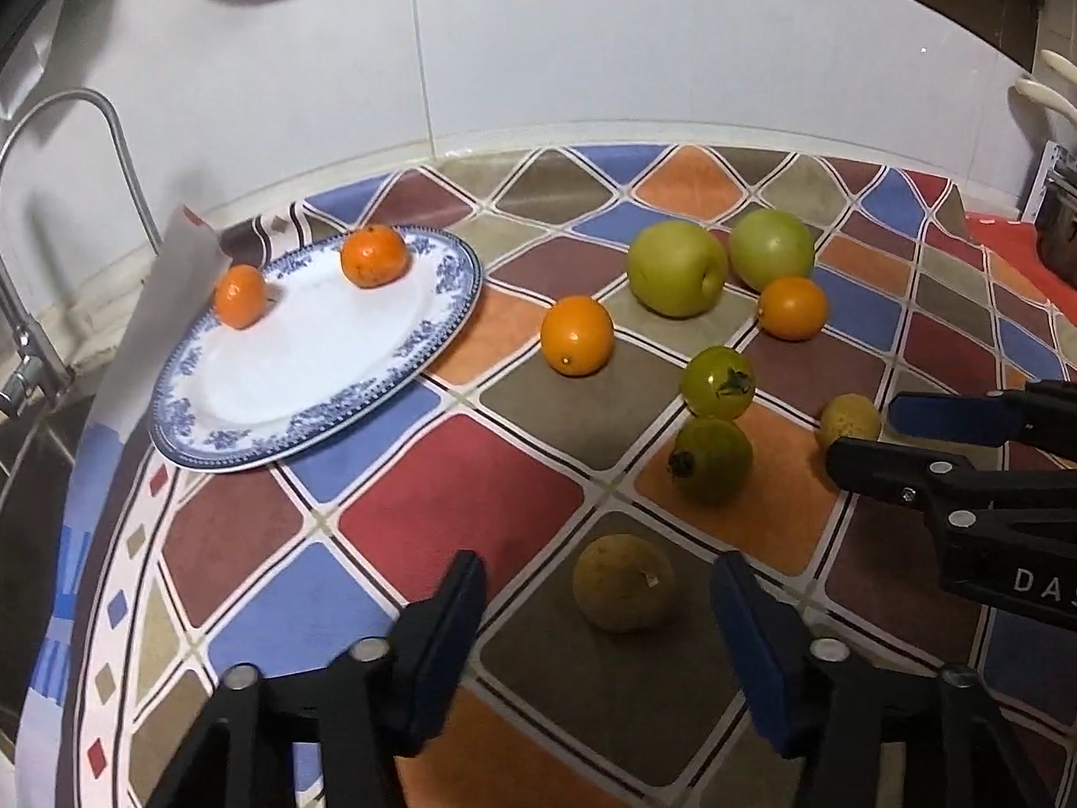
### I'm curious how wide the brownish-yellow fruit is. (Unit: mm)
Maybe 28 millimeters.

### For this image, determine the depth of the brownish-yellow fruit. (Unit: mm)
118 millimeters from the camera.

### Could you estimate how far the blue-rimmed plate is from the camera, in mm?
I'd say 212 millimeters.

